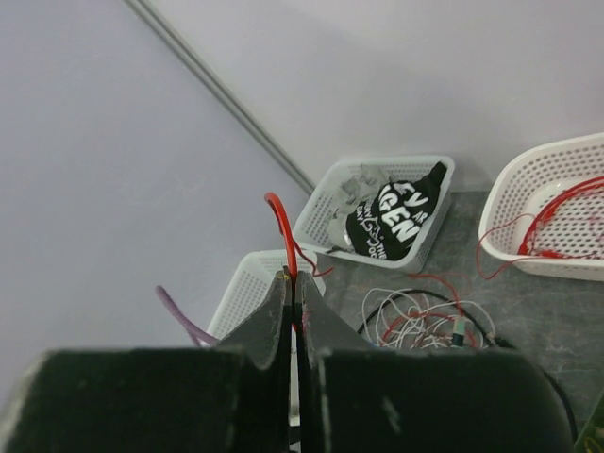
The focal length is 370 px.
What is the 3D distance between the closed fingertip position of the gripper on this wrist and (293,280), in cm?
1.8

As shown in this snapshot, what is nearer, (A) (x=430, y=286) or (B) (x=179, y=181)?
(A) (x=430, y=286)

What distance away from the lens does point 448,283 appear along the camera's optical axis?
69.5 cm

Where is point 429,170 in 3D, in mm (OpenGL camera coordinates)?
(273, 120, -777)

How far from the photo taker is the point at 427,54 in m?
0.60

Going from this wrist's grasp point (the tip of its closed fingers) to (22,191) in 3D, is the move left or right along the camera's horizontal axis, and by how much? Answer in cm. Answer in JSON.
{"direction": "left", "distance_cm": 51.2}

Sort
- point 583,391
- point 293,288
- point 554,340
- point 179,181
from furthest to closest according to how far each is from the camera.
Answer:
point 179,181
point 554,340
point 583,391
point 293,288

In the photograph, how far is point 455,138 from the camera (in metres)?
0.73

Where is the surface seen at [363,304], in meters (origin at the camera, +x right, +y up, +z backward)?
(0.135, -0.164, -0.787)

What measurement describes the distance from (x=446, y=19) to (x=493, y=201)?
0.31 metres

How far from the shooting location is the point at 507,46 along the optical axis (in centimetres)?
53.3

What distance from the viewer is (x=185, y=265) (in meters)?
0.89

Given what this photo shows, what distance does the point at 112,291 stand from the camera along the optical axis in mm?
782

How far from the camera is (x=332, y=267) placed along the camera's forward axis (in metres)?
0.91

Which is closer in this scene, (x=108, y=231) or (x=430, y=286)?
(x=430, y=286)

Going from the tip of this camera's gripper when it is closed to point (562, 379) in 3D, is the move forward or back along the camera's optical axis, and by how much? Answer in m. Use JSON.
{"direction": "forward", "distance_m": 0.360}

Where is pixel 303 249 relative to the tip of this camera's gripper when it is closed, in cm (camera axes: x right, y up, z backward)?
(0.9, -3.1, -71.0)

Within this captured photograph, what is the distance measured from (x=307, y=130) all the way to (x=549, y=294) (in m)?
0.62

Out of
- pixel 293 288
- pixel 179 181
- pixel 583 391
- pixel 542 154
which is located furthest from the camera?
pixel 179 181

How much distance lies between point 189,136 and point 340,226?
420 mm

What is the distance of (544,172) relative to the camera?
66.1 centimetres

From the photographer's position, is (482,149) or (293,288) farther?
(482,149)

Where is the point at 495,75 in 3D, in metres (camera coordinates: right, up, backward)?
(0.310, 0.240, -0.579)

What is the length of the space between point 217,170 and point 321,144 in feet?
0.89

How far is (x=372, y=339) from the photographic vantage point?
727mm

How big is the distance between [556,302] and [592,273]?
8.6 cm

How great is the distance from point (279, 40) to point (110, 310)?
656mm
